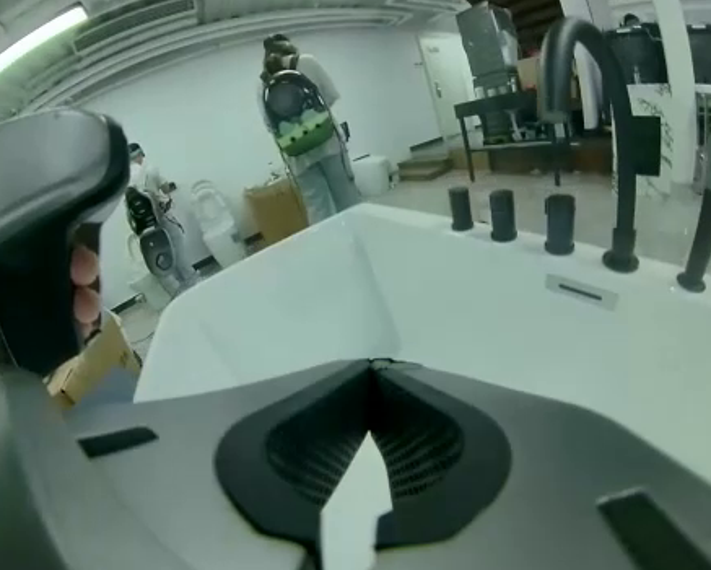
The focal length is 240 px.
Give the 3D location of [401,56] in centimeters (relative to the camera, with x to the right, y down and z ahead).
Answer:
(73.4, -372.8, 292.2)

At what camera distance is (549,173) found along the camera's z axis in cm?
191.6

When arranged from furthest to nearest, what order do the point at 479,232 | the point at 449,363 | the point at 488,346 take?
the point at 449,363
the point at 488,346
the point at 479,232

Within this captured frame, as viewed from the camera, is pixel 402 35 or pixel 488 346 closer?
pixel 488 346

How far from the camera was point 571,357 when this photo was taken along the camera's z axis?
1.090 ft

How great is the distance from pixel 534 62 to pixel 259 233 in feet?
12.139

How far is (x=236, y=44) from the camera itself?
6.420ft

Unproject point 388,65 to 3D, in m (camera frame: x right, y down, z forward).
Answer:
(0.494, -3.429, 2.907)

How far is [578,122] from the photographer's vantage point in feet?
5.314

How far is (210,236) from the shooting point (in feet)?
7.195

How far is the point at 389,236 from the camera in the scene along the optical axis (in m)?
0.662

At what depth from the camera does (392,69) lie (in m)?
2.969

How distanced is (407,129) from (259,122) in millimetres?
2405

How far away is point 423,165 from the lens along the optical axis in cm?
315.9

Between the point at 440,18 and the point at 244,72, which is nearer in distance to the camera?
the point at 244,72

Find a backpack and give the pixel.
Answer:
(296, 142)

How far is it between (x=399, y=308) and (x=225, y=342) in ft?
1.796

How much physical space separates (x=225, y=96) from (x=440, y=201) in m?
2.809
